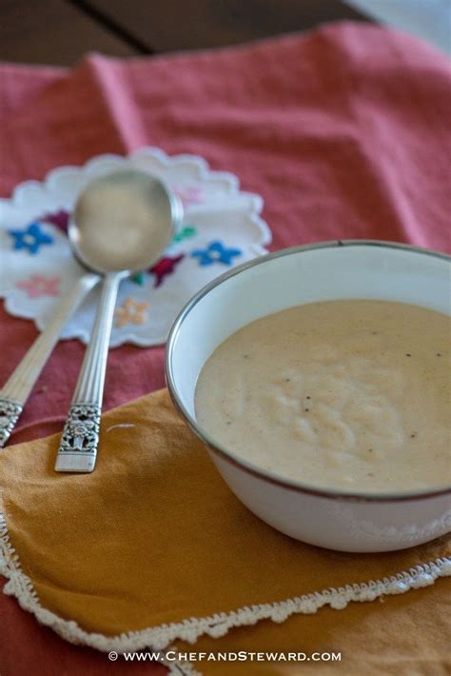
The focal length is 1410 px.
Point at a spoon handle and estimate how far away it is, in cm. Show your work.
Location: (89, 391)
Edge pixels: (72, 471), (112, 273)
Apparent span = √((112 - 72)² + (471 - 273)²) = 202 px
True span ≈ 8.3 cm
Depth = focal length · true span / apparent span = 1410 · 8.3 / 202 = 57.9 cm
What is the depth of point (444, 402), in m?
0.543
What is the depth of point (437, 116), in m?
0.760
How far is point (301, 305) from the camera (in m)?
0.597
